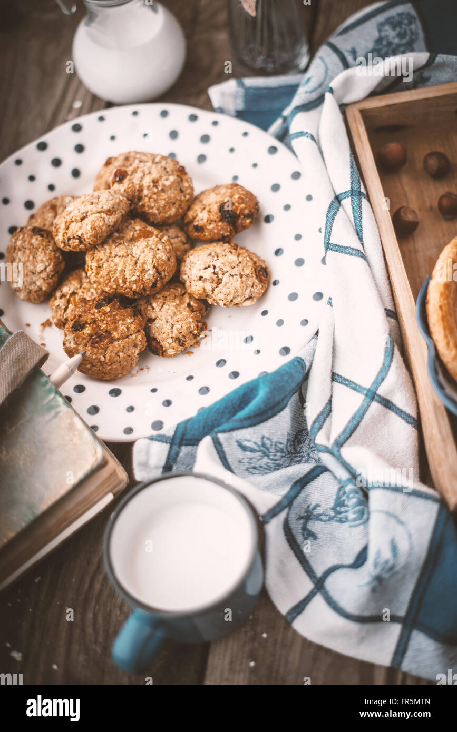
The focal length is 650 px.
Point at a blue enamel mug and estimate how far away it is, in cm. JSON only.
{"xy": [182, 563], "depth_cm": 35.6}
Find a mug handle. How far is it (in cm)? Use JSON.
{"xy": [137, 642], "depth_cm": 32.3}
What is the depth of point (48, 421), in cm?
37.8
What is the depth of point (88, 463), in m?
0.37
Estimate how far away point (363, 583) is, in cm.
36.1
